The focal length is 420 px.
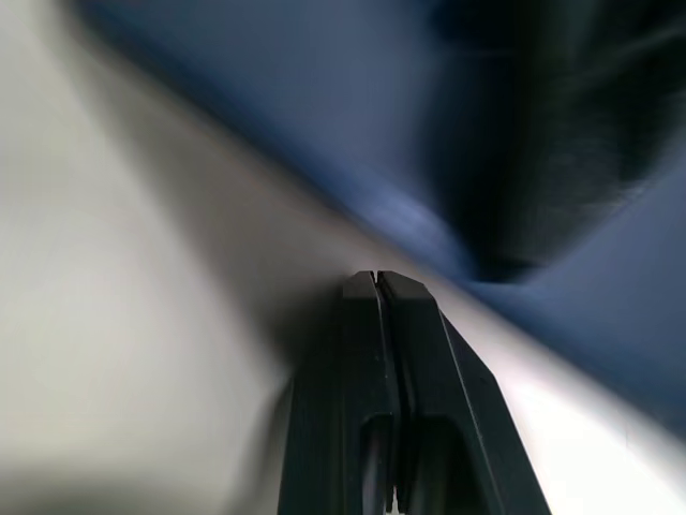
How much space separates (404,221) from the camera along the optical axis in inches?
3.43

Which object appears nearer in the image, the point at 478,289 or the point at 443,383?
the point at 443,383

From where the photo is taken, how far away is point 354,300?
76mm

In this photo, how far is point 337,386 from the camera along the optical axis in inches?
2.45

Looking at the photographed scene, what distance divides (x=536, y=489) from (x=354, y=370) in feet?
0.09

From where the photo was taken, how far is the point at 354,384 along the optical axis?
2.43 inches

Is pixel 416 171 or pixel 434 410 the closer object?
pixel 434 410

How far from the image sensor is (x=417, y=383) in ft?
0.20

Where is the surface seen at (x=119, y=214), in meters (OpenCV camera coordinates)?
(-0.043, -0.009, 0.083)

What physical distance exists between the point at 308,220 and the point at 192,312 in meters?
0.03

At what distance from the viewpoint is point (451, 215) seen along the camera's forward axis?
0.09 meters

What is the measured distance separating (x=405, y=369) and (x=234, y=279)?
4.2cm

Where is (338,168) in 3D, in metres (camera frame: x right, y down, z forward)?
(0.000, -0.018, 0.086)

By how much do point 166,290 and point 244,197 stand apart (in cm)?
2.5

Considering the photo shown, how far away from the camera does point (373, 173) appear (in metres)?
0.09

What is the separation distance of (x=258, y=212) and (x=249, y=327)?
24mm

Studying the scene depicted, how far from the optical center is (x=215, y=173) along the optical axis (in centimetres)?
9.6

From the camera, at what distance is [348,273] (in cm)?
9.2

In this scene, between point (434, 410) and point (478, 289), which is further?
point (478, 289)

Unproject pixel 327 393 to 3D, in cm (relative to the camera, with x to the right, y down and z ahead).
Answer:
(-0.1, 2.0, 6.2)
